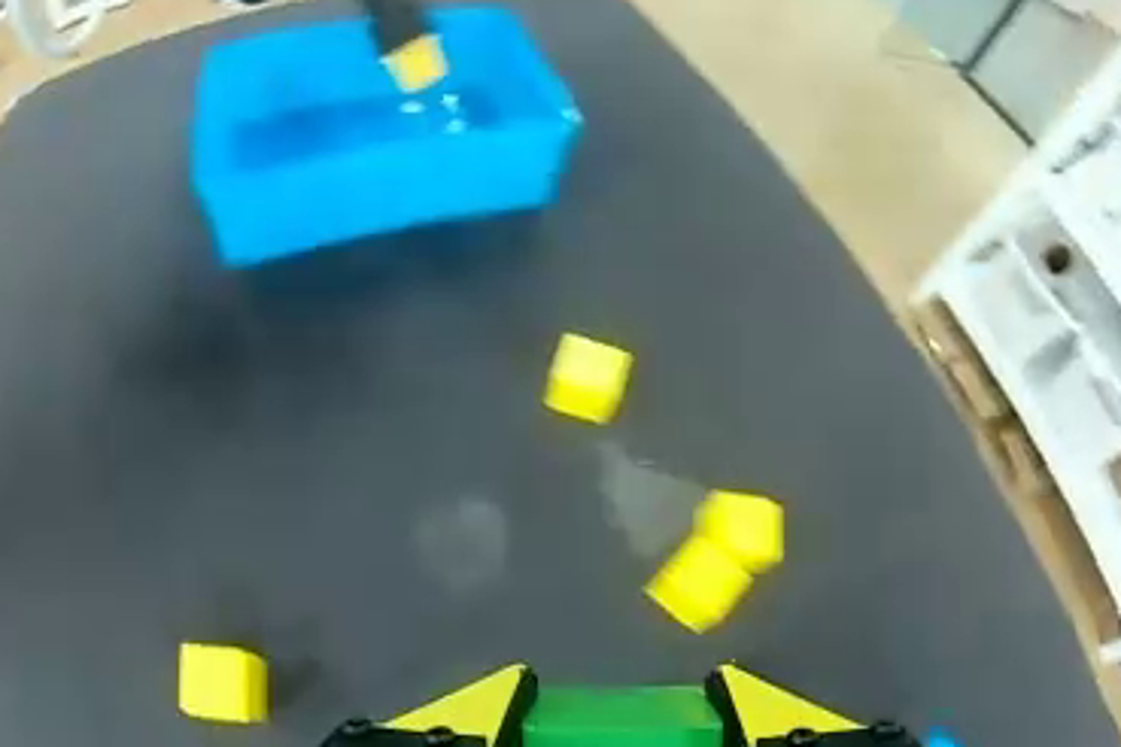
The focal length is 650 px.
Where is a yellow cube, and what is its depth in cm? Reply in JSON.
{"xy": [587, 371], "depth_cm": 32.8}
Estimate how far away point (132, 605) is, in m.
0.232
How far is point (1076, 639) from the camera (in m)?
0.374
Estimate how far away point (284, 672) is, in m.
0.246
